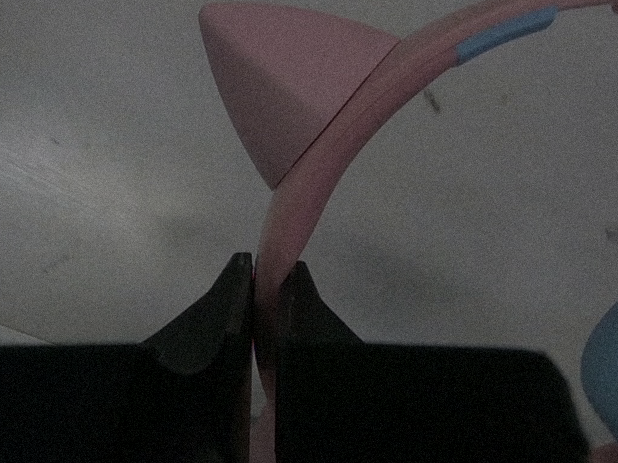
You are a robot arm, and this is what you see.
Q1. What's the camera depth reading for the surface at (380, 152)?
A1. Approx. 51.3 centimeters.

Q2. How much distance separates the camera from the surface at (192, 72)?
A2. Approx. 45.3 centimeters.

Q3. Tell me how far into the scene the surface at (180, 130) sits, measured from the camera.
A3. Approx. 44.6 centimeters.

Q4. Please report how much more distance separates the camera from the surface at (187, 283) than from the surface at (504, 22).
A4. Approx. 33.7 centimeters.

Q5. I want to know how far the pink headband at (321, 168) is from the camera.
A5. Approx. 11.5 centimeters.

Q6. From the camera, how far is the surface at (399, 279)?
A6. Approx. 51.0 centimeters.

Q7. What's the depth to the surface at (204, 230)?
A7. Approx. 44.7 centimeters.

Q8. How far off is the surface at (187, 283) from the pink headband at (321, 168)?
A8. Approx. 35.0 centimeters.

